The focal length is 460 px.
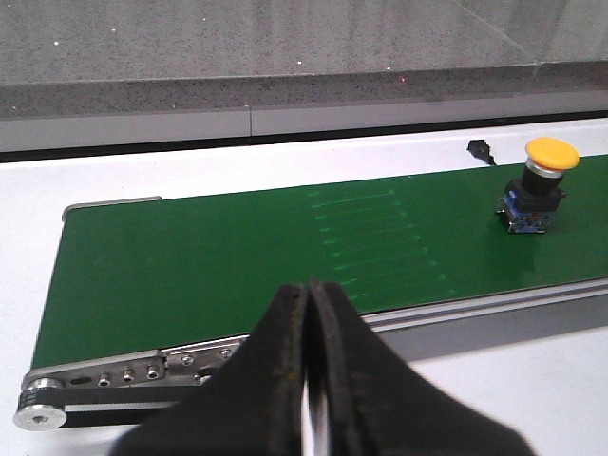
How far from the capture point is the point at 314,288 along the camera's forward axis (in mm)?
114

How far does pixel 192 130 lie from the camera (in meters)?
0.580

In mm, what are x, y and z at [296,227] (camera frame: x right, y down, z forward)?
(-7, 17, 388)

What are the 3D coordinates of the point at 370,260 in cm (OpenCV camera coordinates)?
(5.2, 4.2, 36.3)

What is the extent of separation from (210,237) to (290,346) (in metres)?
0.298

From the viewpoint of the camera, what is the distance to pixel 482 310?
0.346 meters

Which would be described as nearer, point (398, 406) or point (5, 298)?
point (398, 406)

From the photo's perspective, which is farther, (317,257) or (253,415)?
(317,257)

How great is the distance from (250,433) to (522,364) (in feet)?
1.231

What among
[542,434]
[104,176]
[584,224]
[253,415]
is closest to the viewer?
[253,415]

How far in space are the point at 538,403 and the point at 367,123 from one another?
0.397 metres

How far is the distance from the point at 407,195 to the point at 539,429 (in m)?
0.206

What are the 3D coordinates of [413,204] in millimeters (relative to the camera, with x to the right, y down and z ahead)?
(98, -2, 418)

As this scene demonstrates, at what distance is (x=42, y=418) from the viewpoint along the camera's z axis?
271 millimetres

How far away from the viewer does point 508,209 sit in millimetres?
386

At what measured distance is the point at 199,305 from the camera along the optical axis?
0.323 meters

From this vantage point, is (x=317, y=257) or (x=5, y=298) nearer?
(x=317, y=257)

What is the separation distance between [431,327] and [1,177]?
484mm

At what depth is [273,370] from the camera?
0.076 meters

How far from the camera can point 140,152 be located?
0.581 metres

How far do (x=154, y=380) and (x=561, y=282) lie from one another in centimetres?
29.9

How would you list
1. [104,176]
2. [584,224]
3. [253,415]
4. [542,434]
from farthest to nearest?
[104,176]
[584,224]
[542,434]
[253,415]

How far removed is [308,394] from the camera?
0.118 meters
